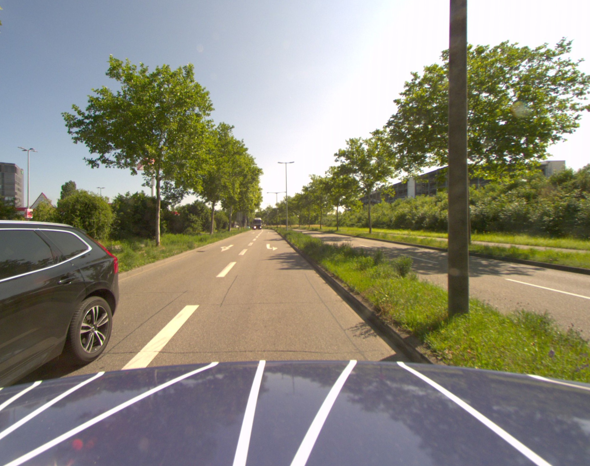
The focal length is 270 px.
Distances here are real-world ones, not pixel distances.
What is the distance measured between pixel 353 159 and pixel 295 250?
19253mm

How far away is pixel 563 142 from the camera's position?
15.4 meters

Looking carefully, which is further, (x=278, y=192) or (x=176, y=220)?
(x=278, y=192)

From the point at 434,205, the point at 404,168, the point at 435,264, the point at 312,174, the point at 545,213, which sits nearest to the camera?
the point at 435,264

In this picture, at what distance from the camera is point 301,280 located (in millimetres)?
7872

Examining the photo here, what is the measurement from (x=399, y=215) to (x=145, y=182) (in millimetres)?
42856

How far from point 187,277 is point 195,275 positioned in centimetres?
46

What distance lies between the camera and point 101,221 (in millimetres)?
17443

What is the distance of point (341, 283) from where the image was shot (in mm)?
6542

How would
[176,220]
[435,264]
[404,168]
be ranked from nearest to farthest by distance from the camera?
[435,264]
[404,168]
[176,220]

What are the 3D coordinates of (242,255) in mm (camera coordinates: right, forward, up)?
(-2975, 14461, -1208)

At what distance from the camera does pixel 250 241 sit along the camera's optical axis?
25.5 m

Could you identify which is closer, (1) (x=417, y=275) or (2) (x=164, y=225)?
(1) (x=417, y=275)

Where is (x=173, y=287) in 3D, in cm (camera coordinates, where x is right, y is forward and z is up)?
(-343, 716, -151)

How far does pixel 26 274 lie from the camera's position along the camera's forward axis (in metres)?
2.45

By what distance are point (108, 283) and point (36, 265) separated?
1042 mm

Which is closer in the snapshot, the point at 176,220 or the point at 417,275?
the point at 417,275

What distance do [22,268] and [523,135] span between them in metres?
16.3

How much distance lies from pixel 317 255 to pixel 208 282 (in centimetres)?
467

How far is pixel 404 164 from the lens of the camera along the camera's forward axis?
18.9 m

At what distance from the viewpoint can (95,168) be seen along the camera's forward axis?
41.9 feet

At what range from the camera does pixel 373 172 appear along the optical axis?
30377 mm

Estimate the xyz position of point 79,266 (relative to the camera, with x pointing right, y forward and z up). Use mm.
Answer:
(-2575, 2911, -403)
